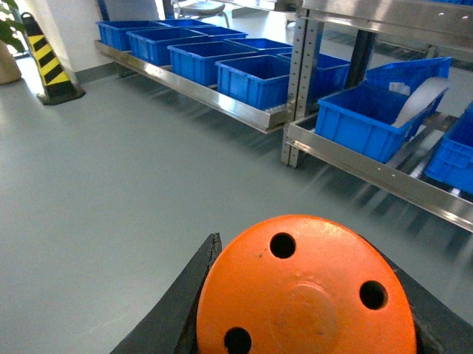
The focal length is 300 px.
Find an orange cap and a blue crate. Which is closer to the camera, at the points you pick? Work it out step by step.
Orange cap: at (299, 285), depth ≈ 6.5 cm
Blue crate: at (255, 80), depth ≈ 144.7 cm
Depths: 6.5 < 144.7
Closer: orange cap
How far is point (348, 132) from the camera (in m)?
1.222
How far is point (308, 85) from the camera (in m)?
1.372
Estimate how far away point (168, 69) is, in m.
1.977
